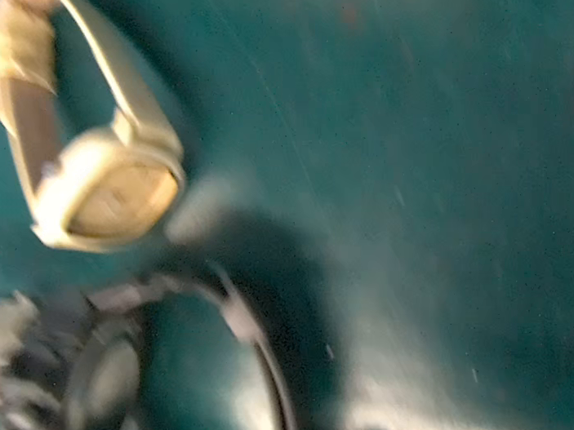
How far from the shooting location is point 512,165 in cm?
14.1

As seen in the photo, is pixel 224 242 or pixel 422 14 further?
pixel 224 242

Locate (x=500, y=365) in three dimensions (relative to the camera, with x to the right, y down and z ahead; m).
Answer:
(0.059, 0.039, 0.140)

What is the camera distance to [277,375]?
5.60 inches

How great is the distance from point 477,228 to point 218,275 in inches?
2.75

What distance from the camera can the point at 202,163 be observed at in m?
0.18

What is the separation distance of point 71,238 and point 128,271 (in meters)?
0.03

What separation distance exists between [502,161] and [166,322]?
4.46 inches

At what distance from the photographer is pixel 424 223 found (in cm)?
15.1

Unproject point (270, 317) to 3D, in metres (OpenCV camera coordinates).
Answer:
(-0.004, 0.029, 0.169)

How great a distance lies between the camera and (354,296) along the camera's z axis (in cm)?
15.8

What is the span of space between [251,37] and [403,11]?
47 millimetres

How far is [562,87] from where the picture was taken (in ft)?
0.45

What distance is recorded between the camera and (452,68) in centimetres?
15.0

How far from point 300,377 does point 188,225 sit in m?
0.06

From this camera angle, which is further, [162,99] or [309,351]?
[162,99]

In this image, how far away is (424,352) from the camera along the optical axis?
0.15 m

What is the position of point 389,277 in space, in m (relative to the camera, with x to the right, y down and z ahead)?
(0.030, 0.017, 0.154)

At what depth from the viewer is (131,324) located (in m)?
0.17

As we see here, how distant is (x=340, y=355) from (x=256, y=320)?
0.03 m
